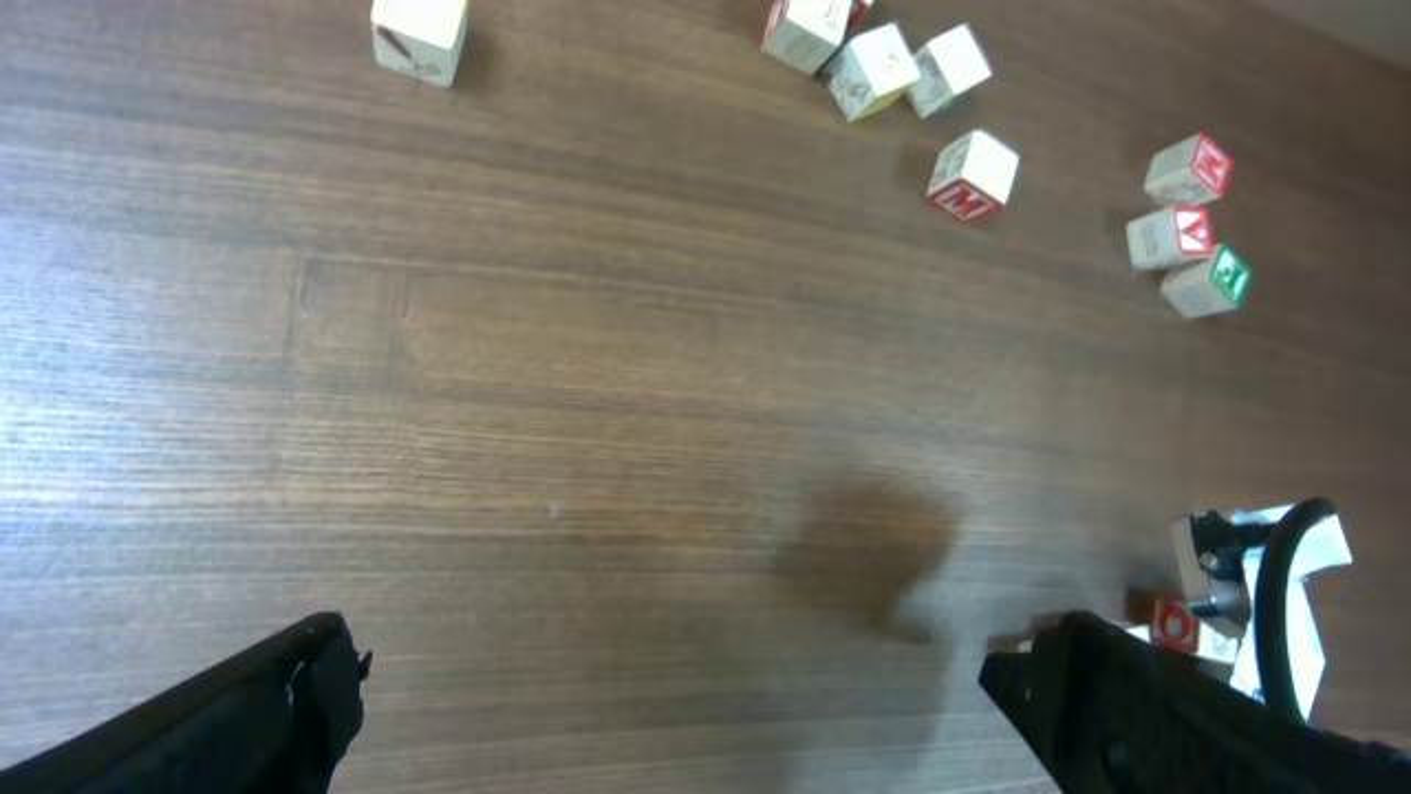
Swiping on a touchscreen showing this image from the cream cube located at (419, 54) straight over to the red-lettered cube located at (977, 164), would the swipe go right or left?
right
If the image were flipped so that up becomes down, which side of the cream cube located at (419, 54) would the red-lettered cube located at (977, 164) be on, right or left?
right
